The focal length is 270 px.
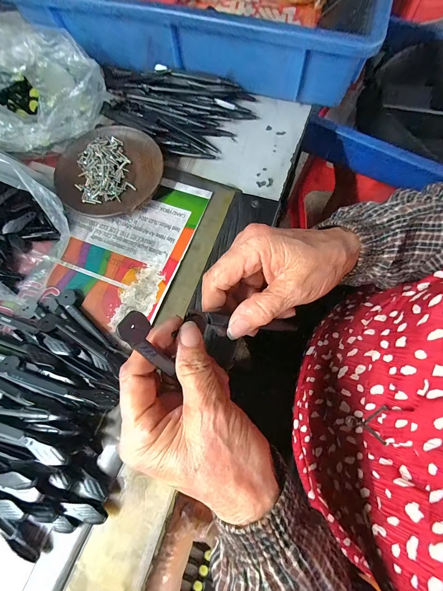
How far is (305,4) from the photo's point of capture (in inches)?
15.97

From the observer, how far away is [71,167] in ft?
1.013

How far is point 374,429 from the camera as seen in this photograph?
0.215 m

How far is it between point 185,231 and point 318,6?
423 millimetres

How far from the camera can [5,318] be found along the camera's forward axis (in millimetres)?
248

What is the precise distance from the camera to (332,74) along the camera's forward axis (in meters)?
0.292

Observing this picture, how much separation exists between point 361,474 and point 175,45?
0.477 metres

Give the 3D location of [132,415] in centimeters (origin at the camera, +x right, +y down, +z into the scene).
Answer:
(-4.9, 6.6, 14.9)

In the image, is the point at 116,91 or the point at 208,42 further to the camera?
the point at 116,91

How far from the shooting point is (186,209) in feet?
0.956

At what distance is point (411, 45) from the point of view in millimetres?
468

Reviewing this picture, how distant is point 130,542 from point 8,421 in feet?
0.407

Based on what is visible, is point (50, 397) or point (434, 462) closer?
point (434, 462)

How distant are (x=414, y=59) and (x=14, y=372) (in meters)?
0.727

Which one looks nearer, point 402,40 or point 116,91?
point 116,91

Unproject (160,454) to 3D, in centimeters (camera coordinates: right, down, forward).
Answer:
(-3.2, 8.4, 14.4)

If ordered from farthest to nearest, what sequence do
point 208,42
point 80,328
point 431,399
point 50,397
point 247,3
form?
1. point 247,3
2. point 208,42
3. point 80,328
4. point 50,397
5. point 431,399

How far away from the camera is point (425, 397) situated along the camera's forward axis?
0.184m

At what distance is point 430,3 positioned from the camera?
1.135 m

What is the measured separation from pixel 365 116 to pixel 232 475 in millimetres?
633

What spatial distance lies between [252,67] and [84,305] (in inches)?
12.77

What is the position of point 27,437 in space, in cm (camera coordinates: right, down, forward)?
(-13.3, 9.7, 18.7)

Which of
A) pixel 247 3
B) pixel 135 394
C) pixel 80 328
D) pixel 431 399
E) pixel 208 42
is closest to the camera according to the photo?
pixel 135 394
